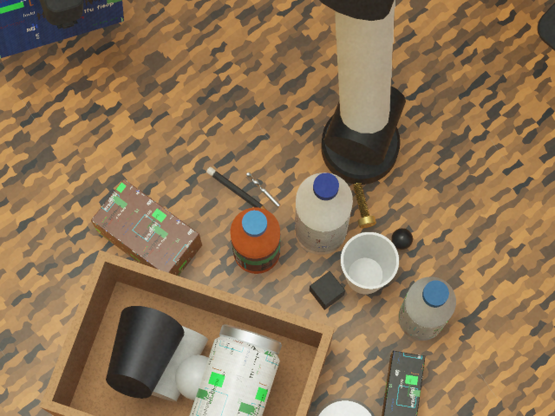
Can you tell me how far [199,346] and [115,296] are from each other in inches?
5.74

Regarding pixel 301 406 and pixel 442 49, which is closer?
pixel 301 406

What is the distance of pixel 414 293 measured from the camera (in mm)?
1544

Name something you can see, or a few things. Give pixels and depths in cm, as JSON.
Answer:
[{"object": "bottle", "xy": [427, 308], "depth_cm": 152.6}, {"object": "jar", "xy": [238, 374], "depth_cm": 147.9}]

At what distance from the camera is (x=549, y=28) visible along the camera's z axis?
175.8 centimetres

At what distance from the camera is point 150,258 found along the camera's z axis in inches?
63.73

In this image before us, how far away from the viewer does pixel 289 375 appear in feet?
5.39

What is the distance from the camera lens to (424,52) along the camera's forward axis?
1.76m

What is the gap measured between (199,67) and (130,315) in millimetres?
403

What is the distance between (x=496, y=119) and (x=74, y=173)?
1.871ft

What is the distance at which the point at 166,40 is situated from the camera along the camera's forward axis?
1.76 metres

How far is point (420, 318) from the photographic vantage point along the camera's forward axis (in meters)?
1.54

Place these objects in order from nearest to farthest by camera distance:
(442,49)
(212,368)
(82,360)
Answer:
(212,368)
(82,360)
(442,49)

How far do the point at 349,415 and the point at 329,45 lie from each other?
50.8 centimetres

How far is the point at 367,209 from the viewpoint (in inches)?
66.45

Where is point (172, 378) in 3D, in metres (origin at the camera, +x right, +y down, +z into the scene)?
(-0.129, 0.208, 1.576)

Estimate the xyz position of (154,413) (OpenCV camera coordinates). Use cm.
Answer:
(-15.5, 26.0, 163.0)

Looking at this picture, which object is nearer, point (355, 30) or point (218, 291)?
point (355, 30)
